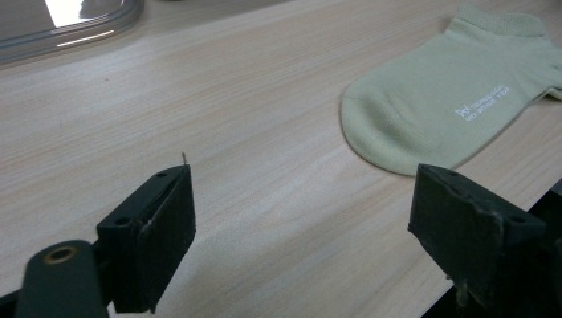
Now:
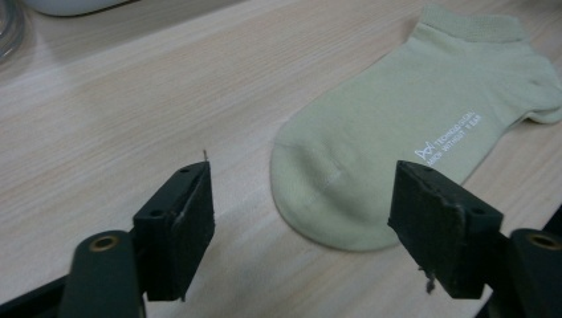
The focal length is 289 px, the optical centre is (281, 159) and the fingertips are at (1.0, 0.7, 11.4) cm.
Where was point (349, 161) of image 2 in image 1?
[403, 110]
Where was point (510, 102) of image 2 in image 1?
[534, 80]
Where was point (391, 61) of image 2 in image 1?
[433, 45]
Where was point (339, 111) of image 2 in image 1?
[393, 77]
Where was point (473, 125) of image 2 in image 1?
[503, 95]
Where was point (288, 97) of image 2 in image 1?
[350, 65]
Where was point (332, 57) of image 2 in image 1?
[383, 41]
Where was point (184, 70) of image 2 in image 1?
[266, 43]
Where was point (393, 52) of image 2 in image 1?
[433, 39]
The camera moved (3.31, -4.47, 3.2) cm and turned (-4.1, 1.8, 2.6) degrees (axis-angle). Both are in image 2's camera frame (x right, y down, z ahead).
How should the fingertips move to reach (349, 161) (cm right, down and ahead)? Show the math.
Same point in image 1: (403, 110)
Lens distortion: small
With the camera's turn undone = (403, 110) rotated by (4.1, -1.8, -2.6) degrees = (391, 84)
Disparity in y = 84 - 161 = -77 px
Pixels from centre = 84 - 159 = -75 px
Depth = (focal length * move down - pixels from centre * move ahead) / disparity = (289 * (-4.47) - (-75) * 3.2) / (-77) = (-1291.83 - (-240)) / (-77) = -1051.83 / (-77) = 13.7 cm
Right of the camera = (x - centre x) * depth / focal length = (349 - 281) * 13.7 / 289 = 3.2 cm
Down from the camera = (y - centre y) * depth / focal length = (161 - 159) * 13.7 / 289 = 0.1 cm
From the fingertips = (right, down, depth) - fingertips = (3.2, 0.1, 13.7) - (1.0, 0.7, 11.4) = (2.2, -0.6, 2.3) cm
Would closing now pinch that exact spot? no
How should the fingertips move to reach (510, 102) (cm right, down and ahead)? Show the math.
Same point in image 1: (534, 80)
Lens distortion: small
With the camera's turn undone = (534, 80) rotated by (4.1, -1.8, -2.6) degrees = (520, 48)
Disparity in y = 48 - 102 = -54 px
Pixels from centre = 48 - 159 = -111 px
Depth = (focal length * move down - pixels from centre * move ahead) / disparity = (289 * (-4.47) - (-111) * 3.2) / (-54) = (-1291.83 - (-355.2)) / (-54) = -936.63 / (-54) = 17.3 cm
Right of the camera: about 13.9 cm
Down from the camera: about -3.4 cm
From the fingertips = (right, down, depth) - fingertips = (13.9, -3.4, 17.3) - (1.0, 0.7, 11.4) = (12.9, -4.1, 5.9) cm
Would closing now pinch that exact spot? no
